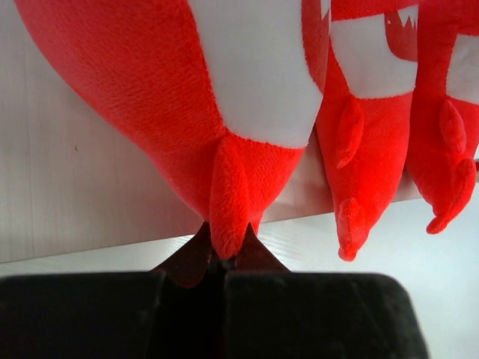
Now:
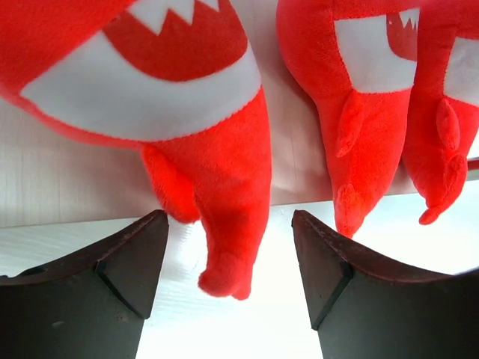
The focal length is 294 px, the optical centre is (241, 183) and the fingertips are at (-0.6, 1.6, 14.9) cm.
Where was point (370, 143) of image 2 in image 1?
[371, 151]
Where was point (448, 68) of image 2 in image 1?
[450, 67]
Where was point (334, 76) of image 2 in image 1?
[331, 82]
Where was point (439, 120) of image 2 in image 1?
[443, 123]
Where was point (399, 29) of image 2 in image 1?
[398, 29]
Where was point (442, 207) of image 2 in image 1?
[451, 215]
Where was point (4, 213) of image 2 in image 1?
out of view
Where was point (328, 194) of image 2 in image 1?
[328, 206]
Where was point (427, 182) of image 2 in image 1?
[433, 188]
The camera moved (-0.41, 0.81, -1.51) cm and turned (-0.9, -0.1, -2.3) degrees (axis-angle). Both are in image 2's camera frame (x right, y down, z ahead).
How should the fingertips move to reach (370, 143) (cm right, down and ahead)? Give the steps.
Same point in image 1: (371, 151)
Lens distortion: small
Corrected for the turn = (371, 151) rotated by (0.9, 0.1, 2.3) degrees = (373, 152)
Shift in y = 152 − 143 = 9 px, too small to triangulate
Depth ≈ 20.7 cm
Right of the camera = (x − centre x) × depth ÷ focal length = (370 − 241) × 20.7 ÷ 294 = 9.1 cm
Down from the camera = (y − centre y) × depth ÷ focal length = (143 − 183) × 20.7 ÷ 294 = -2.8 cm
From the fingertips = (right, down, depth) − fingertips = (9.1, -2.8, 20.7) − (-0.6, 1.6, 14.9) = (9.7, -4.4, 5.8) cm
Is that point where the fingertips would close? no
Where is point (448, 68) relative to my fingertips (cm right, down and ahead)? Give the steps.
Same point in image 1: (450, 67)
Lens distortion: small
Corrected for the turn = (450, 67) rotated by (0.9, 0.1, 2.3) degrees = (457, 70)
Shift in x = 457 − 448 = 9 px, too small to triangulate
Depth ≈ 23.2 cm
Right of the camera ≈ 16.6 cm
Down from the camera ≈ -9.2 cm
From the fingertips = (right, down, depth) − fingertips = (16.6, -9.2, 23.2) − (-0.6, 1.6, 14.9) = (17.2, -10.8, 8.3) cm
Is that point where the fingertips would close? no
